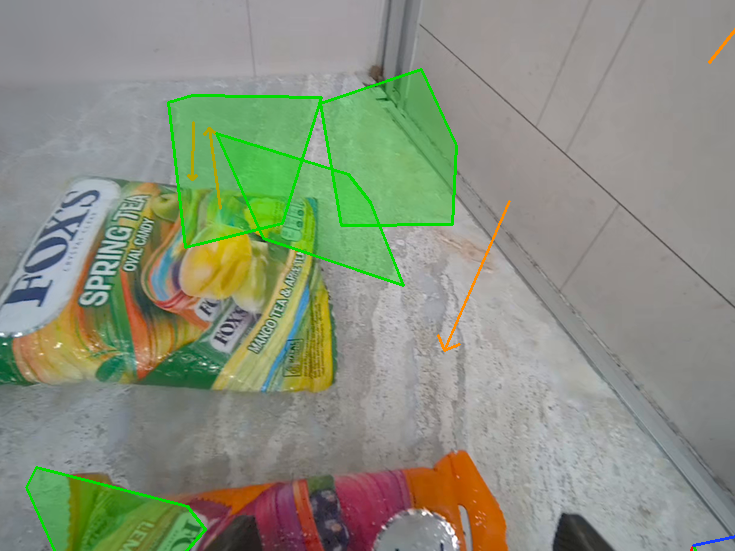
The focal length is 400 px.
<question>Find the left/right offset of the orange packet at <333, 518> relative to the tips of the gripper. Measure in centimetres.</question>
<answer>Something like 2.6 centimetres left.</answer>
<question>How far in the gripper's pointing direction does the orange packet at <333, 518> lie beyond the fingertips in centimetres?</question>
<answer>4.6 centimetres from the fingertips.</answer>
